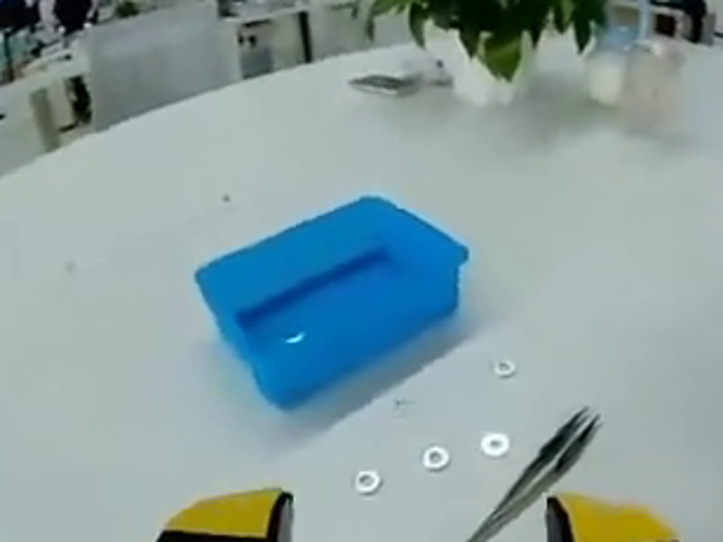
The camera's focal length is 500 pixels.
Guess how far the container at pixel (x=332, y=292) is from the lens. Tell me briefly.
Estimated at 40 centimeters.
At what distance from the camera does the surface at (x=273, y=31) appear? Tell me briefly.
That's 347 centimeters.
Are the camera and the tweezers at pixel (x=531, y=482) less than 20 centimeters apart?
nope
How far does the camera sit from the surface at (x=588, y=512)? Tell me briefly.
Estimated at 9 centimeters.
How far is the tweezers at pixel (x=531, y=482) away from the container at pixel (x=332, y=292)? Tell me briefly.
It comes to 22 centimeters.
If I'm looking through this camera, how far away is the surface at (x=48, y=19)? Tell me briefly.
It's about 381 centimeters away.
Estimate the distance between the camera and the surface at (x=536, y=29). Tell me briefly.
Somewhere near 63 centimeters.
